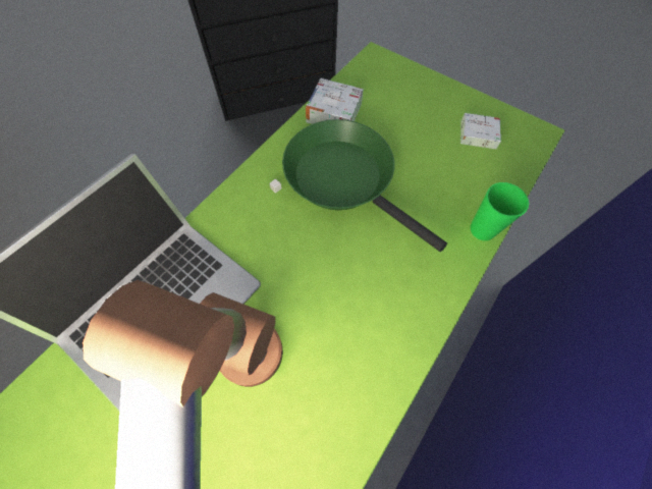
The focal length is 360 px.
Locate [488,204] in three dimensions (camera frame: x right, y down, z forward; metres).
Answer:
(0.291, -0.072, 0.652)

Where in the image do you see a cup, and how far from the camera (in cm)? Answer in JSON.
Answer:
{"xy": [503, 203], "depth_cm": 70.9}

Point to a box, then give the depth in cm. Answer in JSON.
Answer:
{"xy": [480, 130], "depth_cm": 84.6}

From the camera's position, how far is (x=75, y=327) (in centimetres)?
64.3

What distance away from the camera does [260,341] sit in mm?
474

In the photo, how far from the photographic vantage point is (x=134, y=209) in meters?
0.633

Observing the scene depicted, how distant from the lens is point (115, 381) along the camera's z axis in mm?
604

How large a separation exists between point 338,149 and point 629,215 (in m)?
0.659

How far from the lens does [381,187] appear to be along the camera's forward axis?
2.514ft

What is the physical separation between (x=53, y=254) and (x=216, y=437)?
1.253 ft

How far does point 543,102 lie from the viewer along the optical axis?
2.022 metres

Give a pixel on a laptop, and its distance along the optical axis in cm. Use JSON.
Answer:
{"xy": [108, 257], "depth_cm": 63.4}

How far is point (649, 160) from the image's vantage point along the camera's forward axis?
1843mm

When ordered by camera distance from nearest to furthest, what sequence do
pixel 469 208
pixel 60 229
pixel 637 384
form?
pixel 637 384 → pixel 60 229 → pixel 469 208

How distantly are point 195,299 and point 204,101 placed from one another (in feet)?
5.409

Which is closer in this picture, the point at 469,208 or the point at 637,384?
the point at 637,384

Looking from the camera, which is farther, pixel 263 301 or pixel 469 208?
pixel 469 208

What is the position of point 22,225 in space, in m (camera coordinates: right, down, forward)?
(-1.357, -0.084, 1.631)

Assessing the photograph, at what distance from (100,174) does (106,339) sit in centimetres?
178.3

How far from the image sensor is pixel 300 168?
818mm
